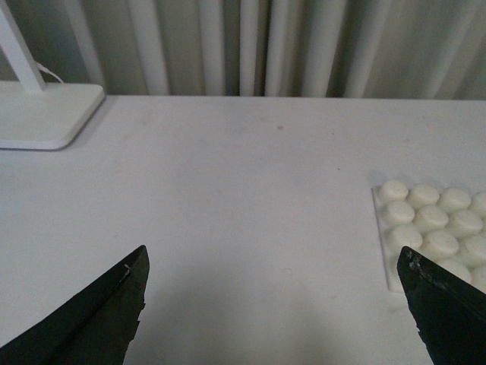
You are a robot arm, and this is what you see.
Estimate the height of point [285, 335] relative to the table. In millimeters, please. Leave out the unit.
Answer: 0
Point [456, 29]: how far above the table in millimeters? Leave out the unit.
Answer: 110
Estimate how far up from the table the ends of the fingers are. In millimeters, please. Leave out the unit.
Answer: 169
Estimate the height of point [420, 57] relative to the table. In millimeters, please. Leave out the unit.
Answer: 55
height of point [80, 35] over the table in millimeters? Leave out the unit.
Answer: 87
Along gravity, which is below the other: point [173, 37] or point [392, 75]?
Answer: point [392, 75]
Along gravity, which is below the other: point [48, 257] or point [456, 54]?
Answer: point [48, 257]
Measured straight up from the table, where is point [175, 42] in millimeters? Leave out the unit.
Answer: 68
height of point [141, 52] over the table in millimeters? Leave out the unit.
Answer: 57
